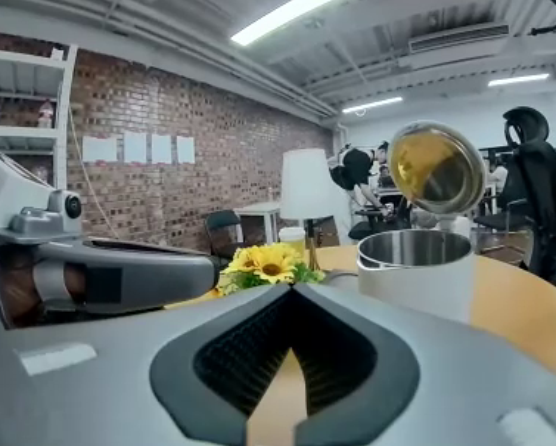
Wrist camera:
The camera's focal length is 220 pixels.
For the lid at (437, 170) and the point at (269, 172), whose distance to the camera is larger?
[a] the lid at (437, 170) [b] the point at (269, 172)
[b]
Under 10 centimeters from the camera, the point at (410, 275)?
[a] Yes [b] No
[b]
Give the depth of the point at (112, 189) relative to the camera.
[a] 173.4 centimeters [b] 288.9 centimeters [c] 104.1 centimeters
[a]
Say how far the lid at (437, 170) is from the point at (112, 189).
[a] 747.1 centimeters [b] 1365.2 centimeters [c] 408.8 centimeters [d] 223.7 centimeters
[d]
